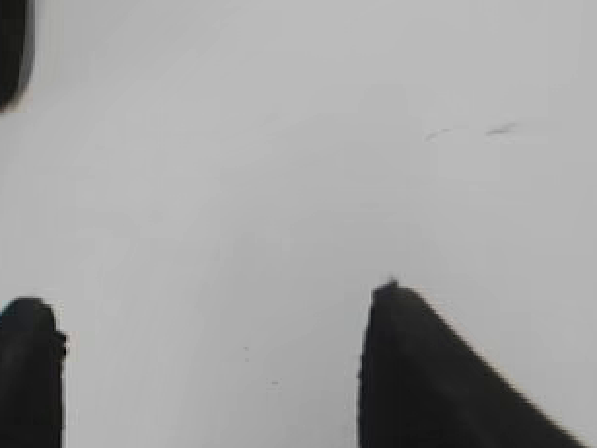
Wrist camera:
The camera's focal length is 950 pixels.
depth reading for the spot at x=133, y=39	41.3 centimetres
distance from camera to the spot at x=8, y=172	37.5 centimetres
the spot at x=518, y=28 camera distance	43.0 centimetres
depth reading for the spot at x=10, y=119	38.8 centimetres
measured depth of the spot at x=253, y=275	36.0 centimetres
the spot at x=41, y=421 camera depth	10.5 centimetres
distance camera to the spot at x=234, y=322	35.0 centimetres
